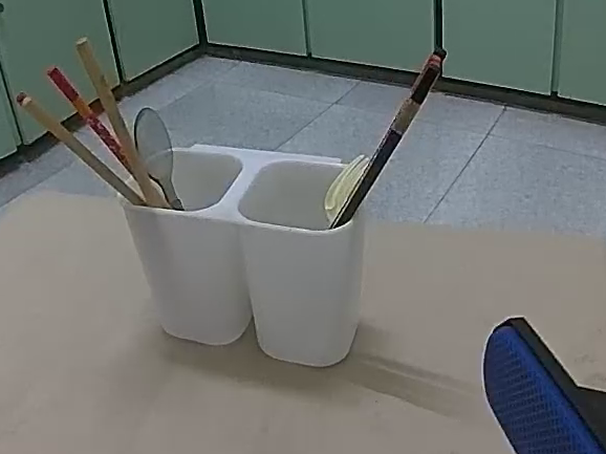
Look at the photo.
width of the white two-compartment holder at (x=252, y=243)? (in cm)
14.3 cm
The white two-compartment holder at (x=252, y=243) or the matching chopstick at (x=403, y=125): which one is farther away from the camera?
the white two-compartment holder
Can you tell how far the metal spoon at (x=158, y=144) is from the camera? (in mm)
435 mm
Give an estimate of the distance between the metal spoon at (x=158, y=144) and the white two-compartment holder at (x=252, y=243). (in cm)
10.7 cm
